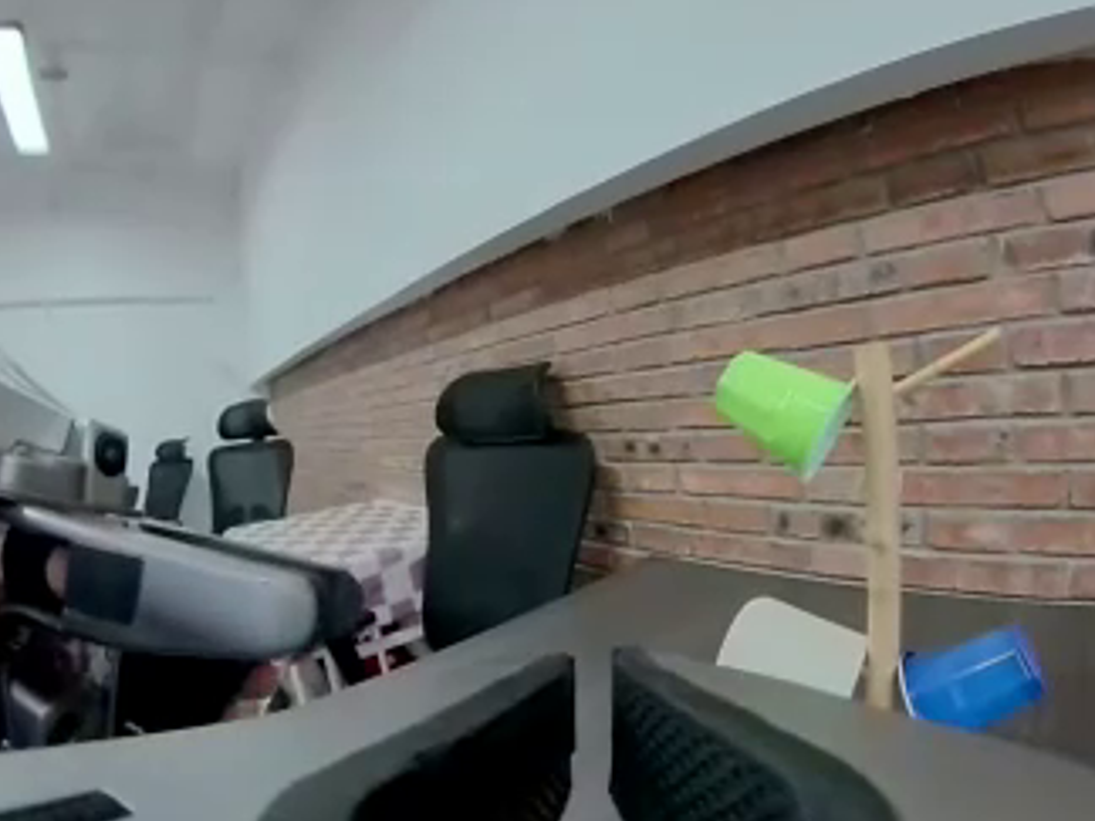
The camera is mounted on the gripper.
[INFO] the green cup @ (x=779, y=407) width across (cm): 6
[INFO] the green cup @ (x=779, y=407) camera distance (cm): 31
